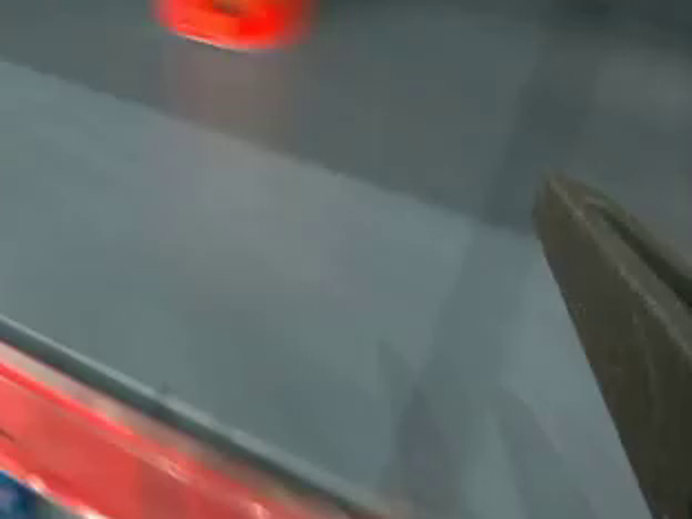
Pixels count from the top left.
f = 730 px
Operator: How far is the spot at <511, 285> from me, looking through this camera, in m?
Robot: Approximately 0.266 m
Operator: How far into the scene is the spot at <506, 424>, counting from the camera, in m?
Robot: Approximately 0.232 m
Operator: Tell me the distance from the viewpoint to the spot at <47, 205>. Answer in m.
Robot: Approximately 0.255 m
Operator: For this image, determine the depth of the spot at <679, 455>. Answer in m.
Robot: Approximately 0.095 m
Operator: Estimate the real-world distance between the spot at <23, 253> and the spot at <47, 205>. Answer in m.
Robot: Approximately 0.022 m
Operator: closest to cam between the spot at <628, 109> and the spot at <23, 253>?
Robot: The spot at <23, 253>
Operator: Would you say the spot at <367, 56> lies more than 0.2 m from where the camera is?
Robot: Yes
